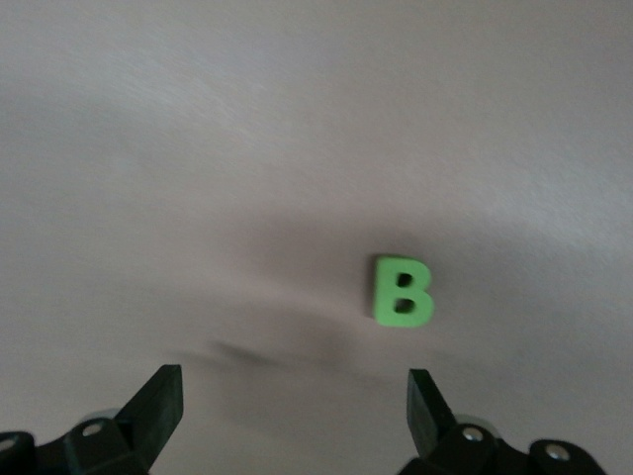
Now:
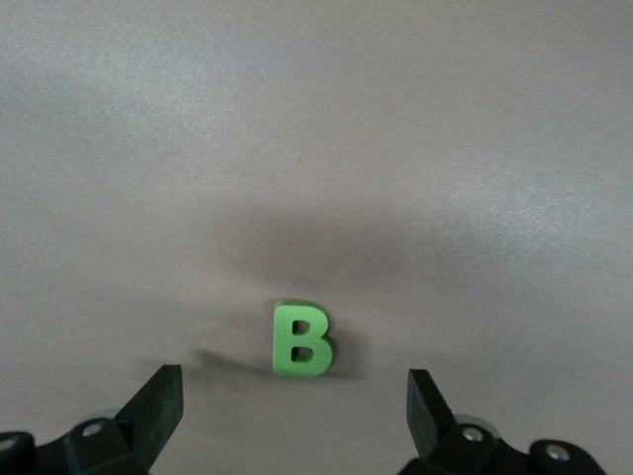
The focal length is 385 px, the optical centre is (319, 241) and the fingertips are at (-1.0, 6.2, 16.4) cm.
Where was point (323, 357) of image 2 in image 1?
[426, 311]
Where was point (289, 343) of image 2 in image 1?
[393, 294]
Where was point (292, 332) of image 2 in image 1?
[396, 284]
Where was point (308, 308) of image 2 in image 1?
[410, 262]
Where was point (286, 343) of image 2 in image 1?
[390, 295]
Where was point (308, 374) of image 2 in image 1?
[409, 326]
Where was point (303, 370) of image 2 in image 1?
[404, 322]
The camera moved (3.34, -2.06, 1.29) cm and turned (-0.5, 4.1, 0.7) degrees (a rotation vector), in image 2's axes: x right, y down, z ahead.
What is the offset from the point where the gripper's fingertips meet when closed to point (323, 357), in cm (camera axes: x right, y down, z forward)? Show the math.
Same point in image 1: (426, 311)
Lens distortion: small
Corrected for the turn = (426, 311) rotated by (0.5, -4.1, -0.7) degrees = (398, 305)
Shift in x = 398 - 323 = 75 px
Pixels from centre = 398 - 319 = 79 px
Depth = (focal length * move right - pixels from centre * move ahead) / shift = (385 * 3.34 - 79 * 1.29) / 75 = (1285.9 - 101.91) / 75 = 1183.99 / 75 = 15.8 cm
Right of the camera = (x - centre x) * depth / focal length = (323 - 319) * 15.8 / 385 = 0.2 cm
Down from the camera = (y - centre y) * depth / focal length = (357 - 241) * 15.8 / 385 = 4.8 cm
From the fingertips = (right, down, depth) - fingertips = (0.2, 4.8, 15.8) - (-1.0, 6.2, 16.4) = (1.2, -1.4, -0.6) cm
Would closing now pinch that exact spot? maybe
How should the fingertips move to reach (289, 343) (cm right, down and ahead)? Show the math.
Same point in image 1: (393, 294)
Lens distortion: small
Corrected for the turn = (393, 294) rotated by (0.5, -4.1, -0.7) degrees = (365, 289)
Shift in x = 365 - 289 = 76 px
Pixels from centre = 365 - 319 = 46 px
Depth = (focal length * move right - pixels from centre * move ahead) / shift = (385 * 3.34 - 46 * 1.29) / 76 = (1285.9 - 59.34) / 76 = 1226.56 / 76 = 16.1 cm
Right of the camera = (x - centre x) * depth / focal length = (289 - 319) * 16.1 / 385 = -1.3 cm
Down from the camera = (y - centre y) * depth / focal length = (343 - 241) * 16.1 / 385 = 4.3 cm
From the fingertips = (right, down, depth) - fingertips = (-1.3, 4.3, 16.1) - (-1.0, 6.2, 16.4) = (-0.3, -1.9, -0.3) cm
Would closing now pinch that exact spot? no
